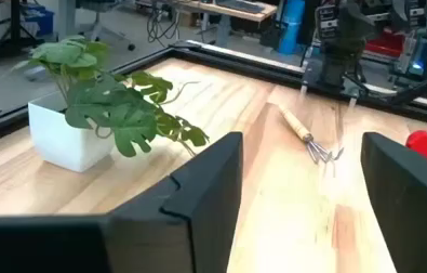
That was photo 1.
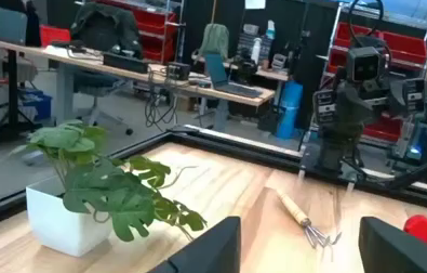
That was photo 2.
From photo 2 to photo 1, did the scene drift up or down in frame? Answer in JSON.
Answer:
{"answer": "up"}
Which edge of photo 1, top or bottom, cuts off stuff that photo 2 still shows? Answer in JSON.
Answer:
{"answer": "top"}
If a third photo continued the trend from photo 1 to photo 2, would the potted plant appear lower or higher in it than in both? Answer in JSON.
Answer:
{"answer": "lower"}
